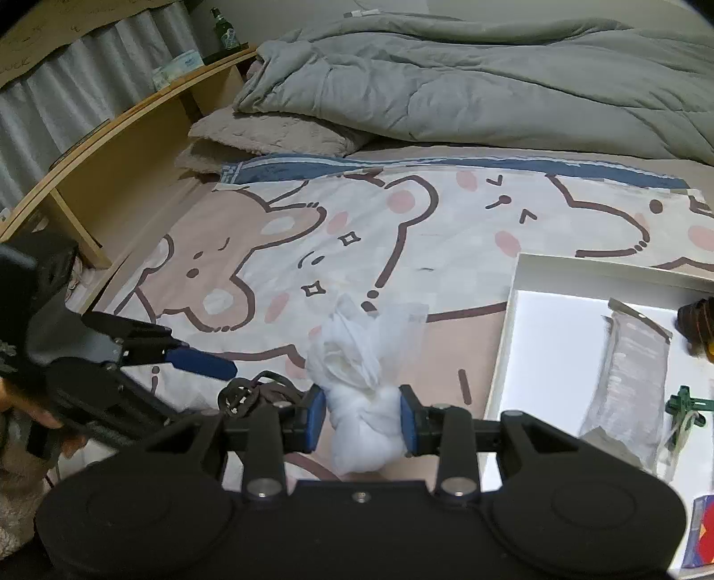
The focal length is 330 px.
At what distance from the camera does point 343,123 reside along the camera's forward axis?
25.25 inches

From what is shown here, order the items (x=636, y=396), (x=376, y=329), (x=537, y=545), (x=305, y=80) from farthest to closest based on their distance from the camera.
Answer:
(x=305, y=80), (x=636, y=396), (x=376, y=329), (x=537, y=545)

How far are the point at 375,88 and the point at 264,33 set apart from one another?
2.781 feet

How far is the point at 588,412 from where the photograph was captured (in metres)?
0.22

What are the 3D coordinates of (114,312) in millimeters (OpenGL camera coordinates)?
(-448, -6, -470)

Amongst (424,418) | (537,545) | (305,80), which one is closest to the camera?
(537,545)

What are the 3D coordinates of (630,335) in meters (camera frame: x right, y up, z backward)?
(0.233, -0.023, -0.224)

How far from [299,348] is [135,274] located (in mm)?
428

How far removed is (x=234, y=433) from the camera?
8.5cm

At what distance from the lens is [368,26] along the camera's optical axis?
657 mm

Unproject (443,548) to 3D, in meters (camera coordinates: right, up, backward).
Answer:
(0.012, -0.037, -0.041)

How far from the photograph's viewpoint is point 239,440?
8.5 centimetres

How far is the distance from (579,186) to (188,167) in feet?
3.02

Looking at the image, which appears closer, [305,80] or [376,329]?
[376,329]

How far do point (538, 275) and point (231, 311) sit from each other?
38.4 centimetres

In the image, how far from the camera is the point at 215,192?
663 millimetres

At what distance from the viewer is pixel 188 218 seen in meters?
0.61

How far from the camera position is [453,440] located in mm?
76

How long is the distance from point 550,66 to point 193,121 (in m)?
1.17

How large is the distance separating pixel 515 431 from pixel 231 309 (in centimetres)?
42.4

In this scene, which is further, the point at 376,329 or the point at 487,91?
the point at 487,91

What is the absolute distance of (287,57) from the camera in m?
0.57

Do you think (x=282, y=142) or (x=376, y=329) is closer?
(x=376, y=329)
